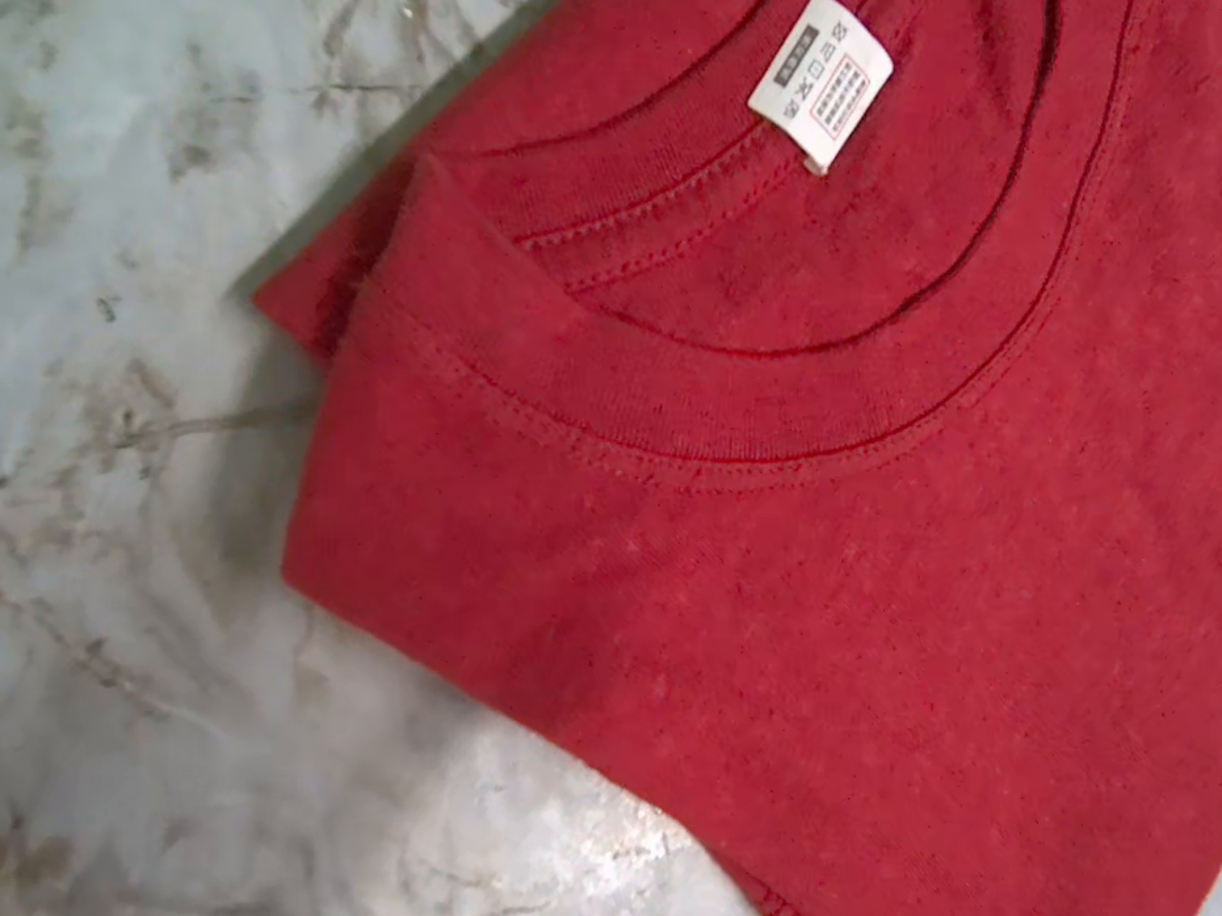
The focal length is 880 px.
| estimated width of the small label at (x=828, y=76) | 2.0 cm |
